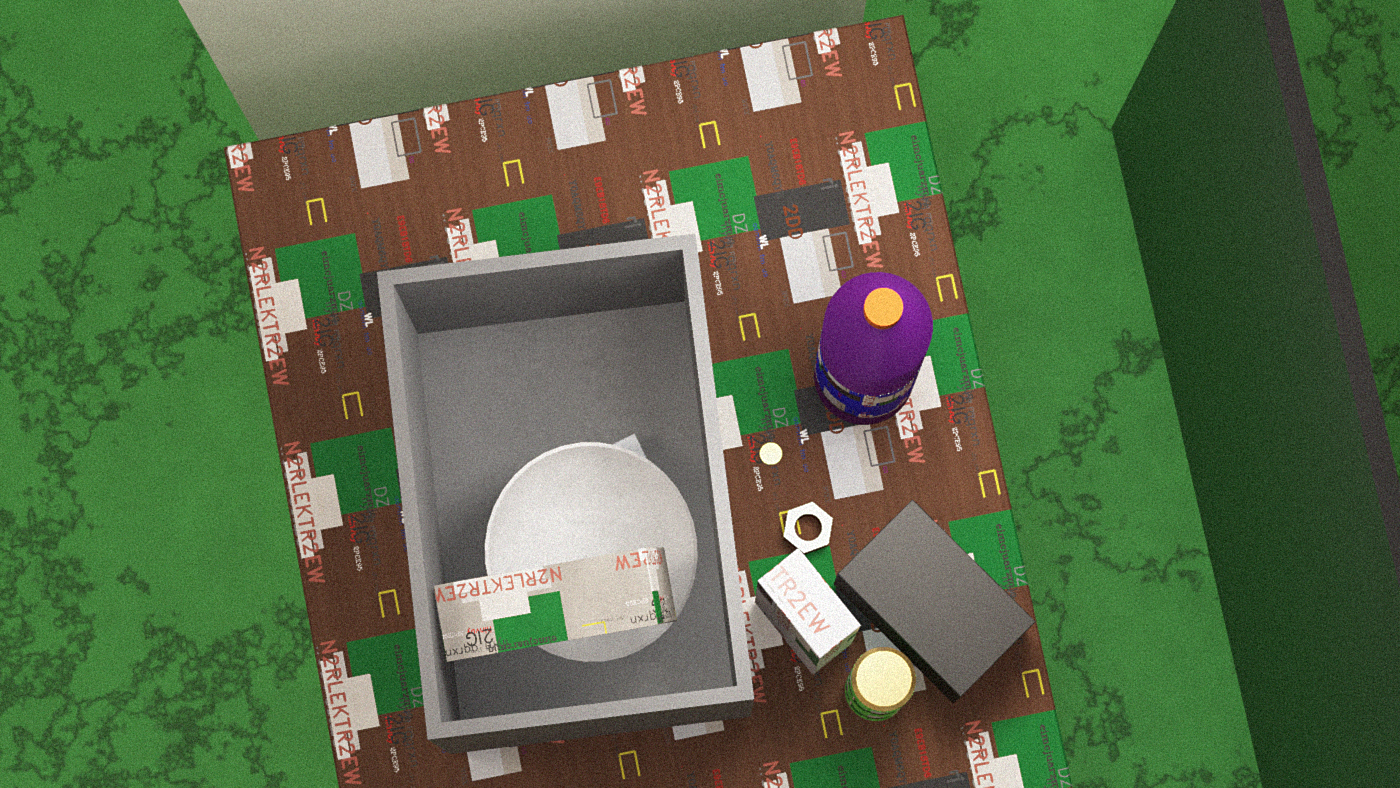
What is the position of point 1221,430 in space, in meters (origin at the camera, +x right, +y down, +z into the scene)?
(0.529, 0.037, 3.165)

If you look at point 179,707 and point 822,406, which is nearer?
point 822,406

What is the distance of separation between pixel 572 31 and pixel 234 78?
334mm

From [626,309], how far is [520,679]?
13.27 inches

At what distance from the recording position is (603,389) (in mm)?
2732

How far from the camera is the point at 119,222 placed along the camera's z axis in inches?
135.23

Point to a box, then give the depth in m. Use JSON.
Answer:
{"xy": [555, 603], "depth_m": 2.509}

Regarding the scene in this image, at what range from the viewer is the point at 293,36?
2.907m

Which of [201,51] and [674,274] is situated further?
[201,51]

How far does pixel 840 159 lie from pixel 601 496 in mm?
372

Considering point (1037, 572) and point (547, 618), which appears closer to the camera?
point (547, 618)

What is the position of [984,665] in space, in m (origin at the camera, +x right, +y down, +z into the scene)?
(0.238, 0.227, 2.609)

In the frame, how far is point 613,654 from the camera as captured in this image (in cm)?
264.0

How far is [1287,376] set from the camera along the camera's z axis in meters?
2.811

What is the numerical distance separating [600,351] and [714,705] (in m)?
0.393

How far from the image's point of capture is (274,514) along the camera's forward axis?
3380 mm

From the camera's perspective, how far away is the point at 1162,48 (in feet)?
10.107

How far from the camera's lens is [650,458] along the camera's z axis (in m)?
2.721
